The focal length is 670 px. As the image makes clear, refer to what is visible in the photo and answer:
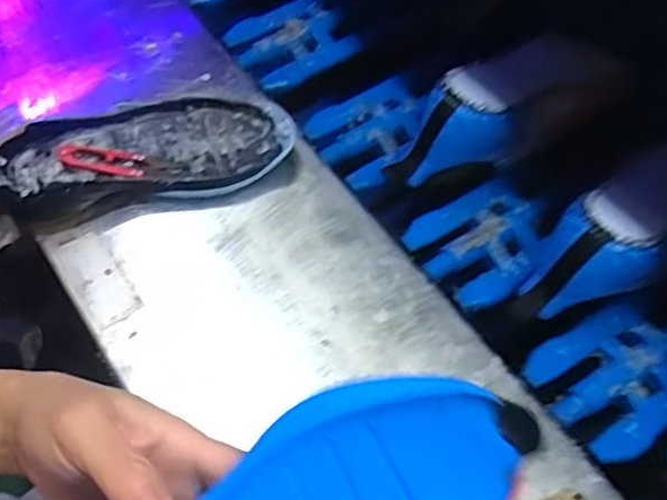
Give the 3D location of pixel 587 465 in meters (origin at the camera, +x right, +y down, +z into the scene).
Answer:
(0.161, 0.142, 0.476)

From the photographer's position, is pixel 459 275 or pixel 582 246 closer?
pixel 582 246

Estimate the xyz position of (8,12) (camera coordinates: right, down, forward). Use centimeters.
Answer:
(-32.1, -23.6, 61.7)

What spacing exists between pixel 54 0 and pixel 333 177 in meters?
0.352

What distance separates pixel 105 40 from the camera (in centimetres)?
62.6

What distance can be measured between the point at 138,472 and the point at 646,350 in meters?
0.423

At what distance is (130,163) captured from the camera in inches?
20.75

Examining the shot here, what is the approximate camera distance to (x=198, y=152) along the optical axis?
1.810ft

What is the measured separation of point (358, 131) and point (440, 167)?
9.7cm

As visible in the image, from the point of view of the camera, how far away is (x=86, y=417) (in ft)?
0.947

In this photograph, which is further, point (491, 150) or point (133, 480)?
point (491, 150)

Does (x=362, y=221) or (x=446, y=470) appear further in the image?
(x=362, y=221)

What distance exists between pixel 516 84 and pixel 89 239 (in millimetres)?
373

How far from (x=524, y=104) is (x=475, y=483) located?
0.374 meters

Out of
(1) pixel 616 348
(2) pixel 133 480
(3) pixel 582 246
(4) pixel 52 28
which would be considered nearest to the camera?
(2) pixel 133 480

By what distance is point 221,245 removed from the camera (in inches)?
20.72

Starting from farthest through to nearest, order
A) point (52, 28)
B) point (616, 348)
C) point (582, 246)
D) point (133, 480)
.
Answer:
1. point (52, 28)
2. point (616, 348)
3. point (582, 246)
4. point (133, 480)

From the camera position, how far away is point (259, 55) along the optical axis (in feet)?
2.231

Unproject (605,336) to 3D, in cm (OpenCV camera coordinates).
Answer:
(20.4, 6.8, 56.8)

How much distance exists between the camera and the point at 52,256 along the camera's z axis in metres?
0.509

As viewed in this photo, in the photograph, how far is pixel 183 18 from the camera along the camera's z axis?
2.122ft

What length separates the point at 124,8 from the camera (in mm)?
653

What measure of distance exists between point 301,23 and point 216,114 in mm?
188
